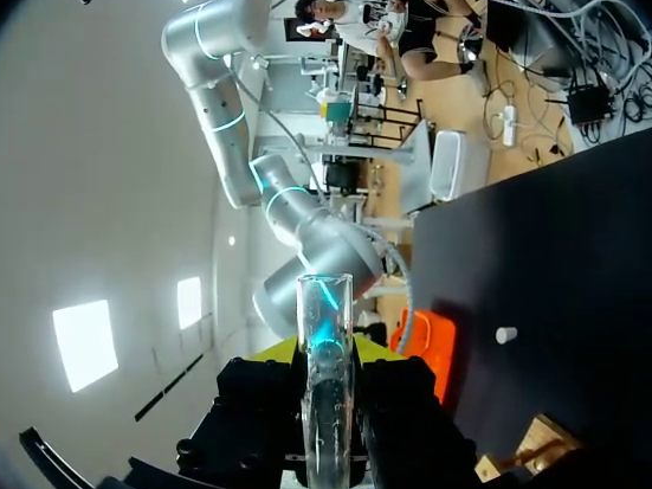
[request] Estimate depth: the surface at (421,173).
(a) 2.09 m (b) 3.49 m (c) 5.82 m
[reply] a
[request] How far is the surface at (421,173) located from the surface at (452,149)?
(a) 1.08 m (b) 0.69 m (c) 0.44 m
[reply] b
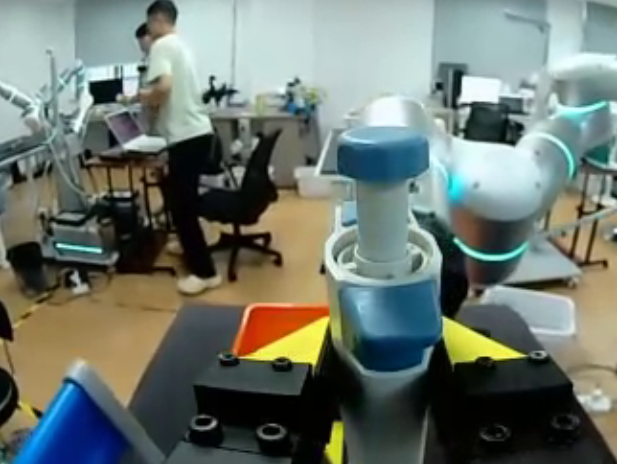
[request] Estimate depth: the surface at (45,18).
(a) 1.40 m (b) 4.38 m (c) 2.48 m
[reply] b
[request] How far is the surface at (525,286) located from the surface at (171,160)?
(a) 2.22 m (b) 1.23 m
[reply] a
